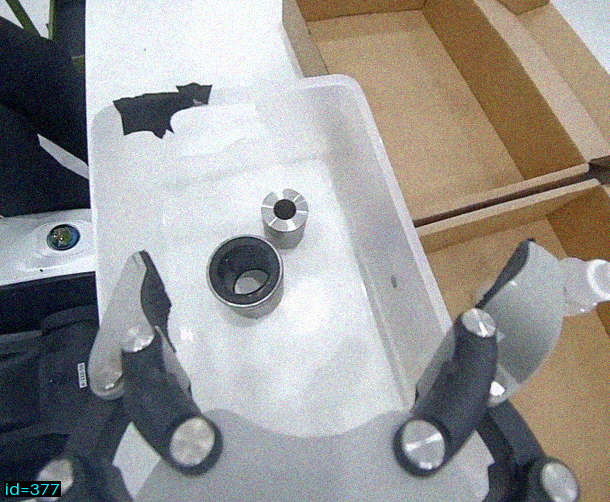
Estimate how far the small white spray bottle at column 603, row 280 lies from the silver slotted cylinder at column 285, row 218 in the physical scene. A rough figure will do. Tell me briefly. Around 215 millimetres.
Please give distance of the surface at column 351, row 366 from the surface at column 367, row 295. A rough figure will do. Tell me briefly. Around 62 millimetres.
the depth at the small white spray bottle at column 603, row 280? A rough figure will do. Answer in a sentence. Its depth is about 166 millimetres.
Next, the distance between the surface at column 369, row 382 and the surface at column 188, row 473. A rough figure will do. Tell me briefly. Just about 229 millimetres.
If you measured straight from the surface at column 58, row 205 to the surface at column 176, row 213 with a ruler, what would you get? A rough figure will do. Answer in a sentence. I get 416 millimetres.
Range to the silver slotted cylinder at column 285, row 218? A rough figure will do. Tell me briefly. 246 millimetres or so.
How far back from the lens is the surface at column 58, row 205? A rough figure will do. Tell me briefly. About 552 millimetres from the camera.
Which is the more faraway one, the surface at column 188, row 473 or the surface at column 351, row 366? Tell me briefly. The surface at column 351, row 366, I'd say.
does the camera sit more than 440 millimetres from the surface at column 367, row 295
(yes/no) no
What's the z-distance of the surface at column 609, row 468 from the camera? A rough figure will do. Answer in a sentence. That's 244 millimetres.
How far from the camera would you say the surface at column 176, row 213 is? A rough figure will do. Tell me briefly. Around 293 millimetres.
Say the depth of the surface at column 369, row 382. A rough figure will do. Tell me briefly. 261 millimetres from the camera.
